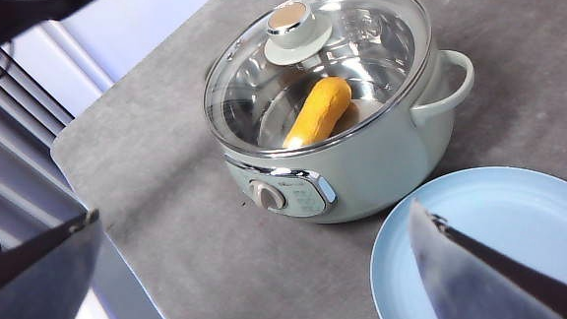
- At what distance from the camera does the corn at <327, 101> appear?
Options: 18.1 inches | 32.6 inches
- 18.1 inches
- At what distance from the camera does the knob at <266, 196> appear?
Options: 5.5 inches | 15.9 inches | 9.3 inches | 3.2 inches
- 15.9 inches
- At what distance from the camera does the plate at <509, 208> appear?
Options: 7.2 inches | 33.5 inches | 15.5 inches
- 15.5 inches
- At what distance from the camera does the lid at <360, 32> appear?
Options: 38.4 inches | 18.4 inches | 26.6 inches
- 18.4 inches
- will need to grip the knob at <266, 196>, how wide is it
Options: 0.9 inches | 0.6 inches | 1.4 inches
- 1.4 inches
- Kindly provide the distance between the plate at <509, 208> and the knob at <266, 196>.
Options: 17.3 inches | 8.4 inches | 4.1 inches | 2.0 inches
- 8.4 inches
